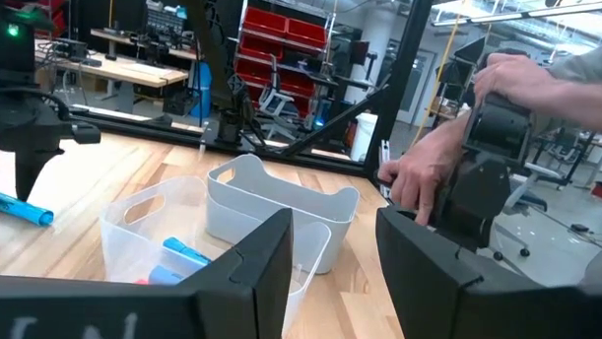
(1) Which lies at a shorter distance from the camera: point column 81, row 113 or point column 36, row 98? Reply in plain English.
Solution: Out of point column 81, row 113 and point column 36, row 98, closest to the camera is point column 36, row 98.
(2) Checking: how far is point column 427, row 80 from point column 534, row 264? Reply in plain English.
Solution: Point column 427, row 80 and point column 534, row 264 sit about 9.1 ft from each other.
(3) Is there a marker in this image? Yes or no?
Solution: yes
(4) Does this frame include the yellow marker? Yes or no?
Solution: no
